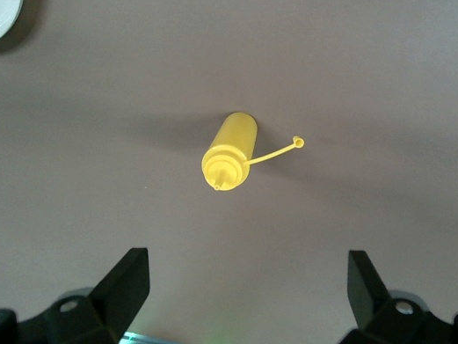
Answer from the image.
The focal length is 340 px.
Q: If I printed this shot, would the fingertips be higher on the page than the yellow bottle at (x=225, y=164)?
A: No.
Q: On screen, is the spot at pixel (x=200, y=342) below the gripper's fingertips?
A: Yes.
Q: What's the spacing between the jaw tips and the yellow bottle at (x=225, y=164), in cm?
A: The yellow bottle at (x=225, y=164) is 16.8 cm away.
